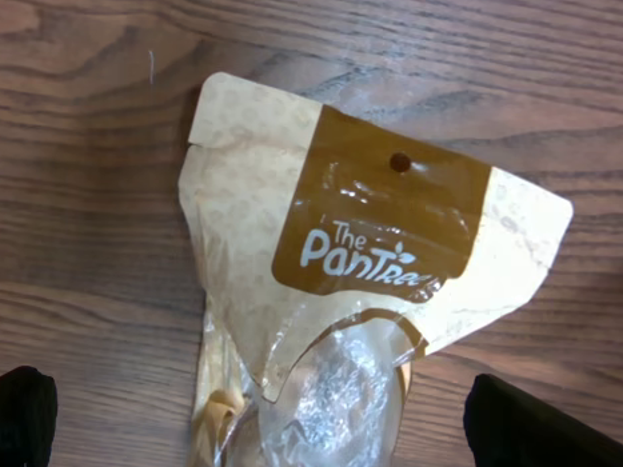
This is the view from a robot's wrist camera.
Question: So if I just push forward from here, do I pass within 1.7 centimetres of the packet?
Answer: No.

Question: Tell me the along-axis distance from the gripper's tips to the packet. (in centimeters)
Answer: 6.4

